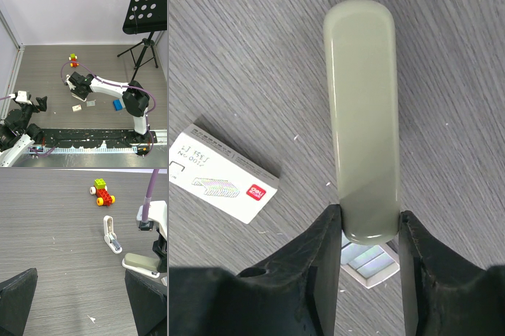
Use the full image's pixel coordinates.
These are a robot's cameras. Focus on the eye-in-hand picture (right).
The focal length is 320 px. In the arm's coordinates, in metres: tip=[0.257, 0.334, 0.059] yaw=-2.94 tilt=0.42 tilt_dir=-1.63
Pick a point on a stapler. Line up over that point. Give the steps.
Stapler: at (361, 117)
Where the gripper would land: (370, 211)
Gap right in the picture: about -0.004 m
Gap up in the picture: about 0.047 m
Picture right, in the arm's axes = (cos(yaw), sin(yaw)) = (cos(-2.94), sin(-2.94)) = (-0.980, -0.200)
Picture up, in the arm's axes = (-sin(yaw), cos(yaw)) = (0.200, -0.980)
Move = gap right * picture right + gap up * picture up = -0.004 * (-0.980, -0.200) + 0.047 * (0.200, -0.980) = (0.013, -0.045) m
Goal = tip + move = (0.257, 0.334) + (0.013, -0.045) = (0.270, 0.289) m
Distance to move = sqrt(0.013^2 + (-0.045)^2) = 0.047 m
Lined up already (within 0.02 m)? 0.047 >= 0.02, so no
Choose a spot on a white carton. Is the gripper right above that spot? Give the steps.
White carton: at (215, 173)
Where the gripper would land: (370, 211)
Gap right in the picture: about -0.079 m
Gap up in the picture: about 0.009 m
Picture right, in the arm's axes = (cos(yaw), sin(yaw)) = (cos(-2.94), sin(-2.94)) = (-0.980, -0.200)
Picture up, in the arm's axes = (-sin(yaw), cos(yaw)) = (0.200, -0.980)
Move = gap right * picture right + gap up * picture up = -0.079 * (-0.980, -0.200) + 0.009 * (0.200, -0.980) = (0.079, 0.007) m
Goal = tip + move = (0.257, 0.334) + (0.079, 0.007) = (0.336, 0.341) m
Distance to move = sqrt(0.079^2 + 0.007^2) = 0.079 m
Lined up (within 0.02 m)? 0.079 >= 0.02, so no
